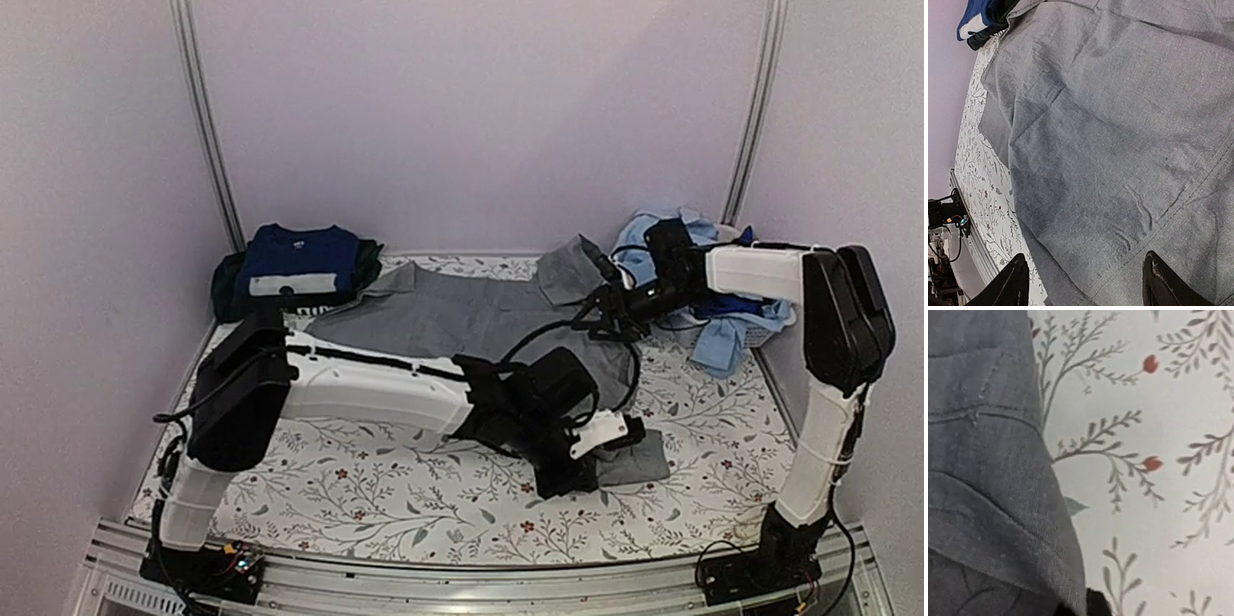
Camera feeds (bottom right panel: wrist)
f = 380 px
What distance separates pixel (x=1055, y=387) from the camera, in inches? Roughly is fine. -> About 6 inches.
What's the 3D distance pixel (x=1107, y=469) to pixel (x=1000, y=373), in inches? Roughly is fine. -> Around 2 inches, point to point.
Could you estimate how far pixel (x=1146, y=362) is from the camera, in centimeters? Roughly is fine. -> 16 centimeters from the camera.
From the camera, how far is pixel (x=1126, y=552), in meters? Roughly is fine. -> Roughly 0.15 meters.
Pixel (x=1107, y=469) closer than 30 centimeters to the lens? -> yes
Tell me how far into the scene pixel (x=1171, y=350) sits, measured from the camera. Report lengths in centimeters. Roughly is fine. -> The camera is 16 centimeters from pixel (x=1171, y=350).
